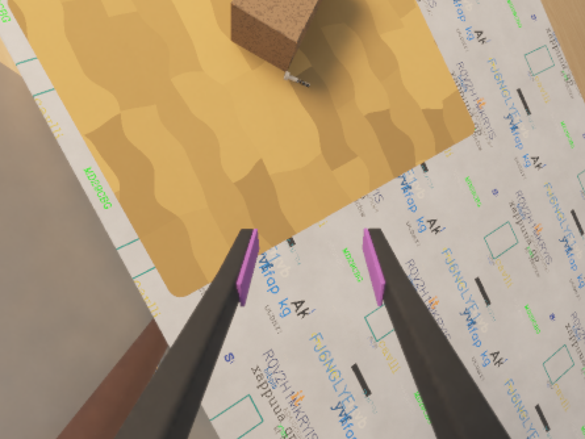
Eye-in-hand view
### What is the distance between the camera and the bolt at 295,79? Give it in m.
I'd say 0.33 m.

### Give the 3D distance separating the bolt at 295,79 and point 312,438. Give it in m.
Around 0.40 m, point to point.

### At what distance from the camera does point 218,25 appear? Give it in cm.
Somewhere near 32 cm.

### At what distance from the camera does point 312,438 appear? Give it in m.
Approximately 0.35 m.

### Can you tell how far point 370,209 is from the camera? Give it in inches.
Maybe 14 in.

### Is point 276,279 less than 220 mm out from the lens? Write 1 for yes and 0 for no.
0

